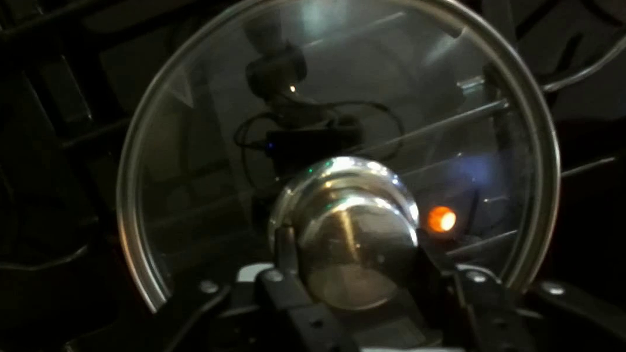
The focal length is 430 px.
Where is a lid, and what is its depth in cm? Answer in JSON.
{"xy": [385, 81], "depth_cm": 18.3}
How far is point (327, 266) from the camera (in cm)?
15.0
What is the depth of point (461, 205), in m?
0.20
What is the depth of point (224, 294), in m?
0.12
